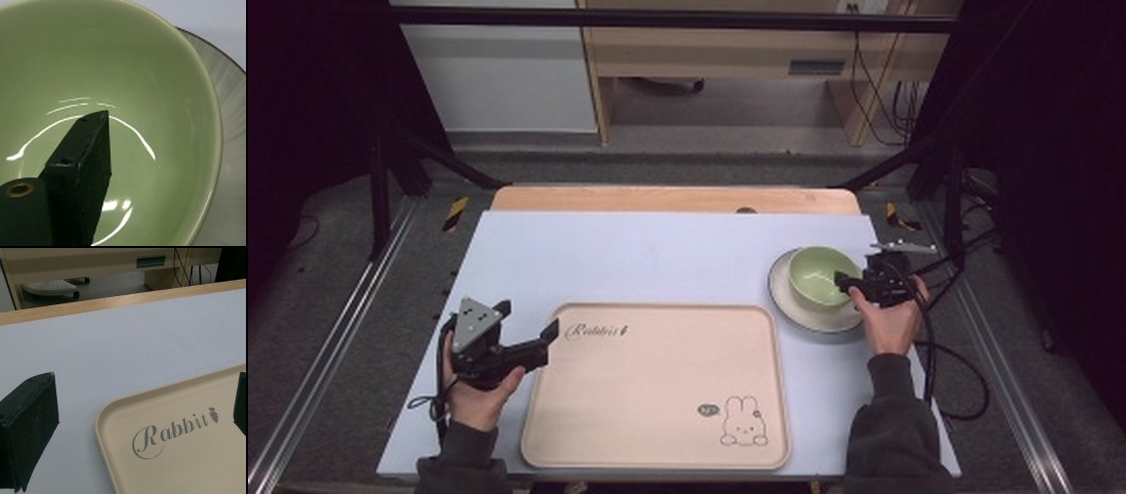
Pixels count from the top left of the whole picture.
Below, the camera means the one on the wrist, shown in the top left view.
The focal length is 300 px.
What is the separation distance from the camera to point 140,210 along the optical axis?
13.7 centimetres

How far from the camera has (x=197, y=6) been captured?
20.4 cm

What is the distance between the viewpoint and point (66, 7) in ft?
0.418

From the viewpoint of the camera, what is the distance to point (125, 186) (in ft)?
0.474

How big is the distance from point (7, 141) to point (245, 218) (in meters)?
0.116

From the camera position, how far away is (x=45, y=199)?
0.211ft

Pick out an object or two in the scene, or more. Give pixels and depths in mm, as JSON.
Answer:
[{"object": "green bowl", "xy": [2, 108], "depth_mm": 148}, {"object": "saucer", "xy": [242, 178], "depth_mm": 132}]

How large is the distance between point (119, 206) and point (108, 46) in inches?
2.85

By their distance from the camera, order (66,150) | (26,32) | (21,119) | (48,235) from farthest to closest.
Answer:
(21,119) > (26,32) > (66,150) > (48,235)

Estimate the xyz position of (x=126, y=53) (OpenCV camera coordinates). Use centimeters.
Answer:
(0.2, -3.0, 13.3)

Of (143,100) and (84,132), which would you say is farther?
(143,100)

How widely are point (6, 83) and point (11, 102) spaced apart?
1.0 cm

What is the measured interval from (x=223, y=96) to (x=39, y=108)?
91 millimetres

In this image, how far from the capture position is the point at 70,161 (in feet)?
0.235

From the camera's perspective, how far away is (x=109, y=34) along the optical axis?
0.130 metres

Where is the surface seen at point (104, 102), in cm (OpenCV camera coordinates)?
(-0.9, -1.0, 15.6)

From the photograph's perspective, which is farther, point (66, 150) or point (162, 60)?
point (162, 60)

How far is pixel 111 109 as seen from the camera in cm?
15.6
